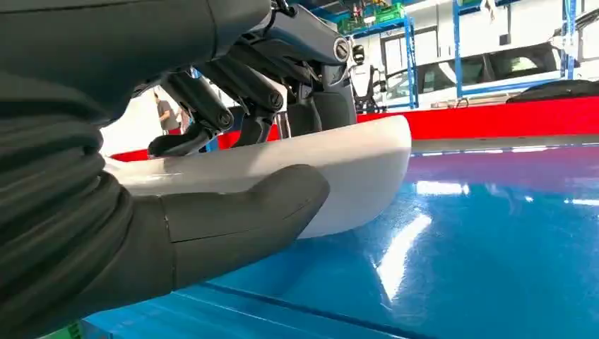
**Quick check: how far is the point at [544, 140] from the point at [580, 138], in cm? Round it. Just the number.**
3

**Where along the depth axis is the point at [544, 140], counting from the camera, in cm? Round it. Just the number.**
38

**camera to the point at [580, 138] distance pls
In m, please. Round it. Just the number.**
0.36

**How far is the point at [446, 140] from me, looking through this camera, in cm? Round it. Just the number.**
46

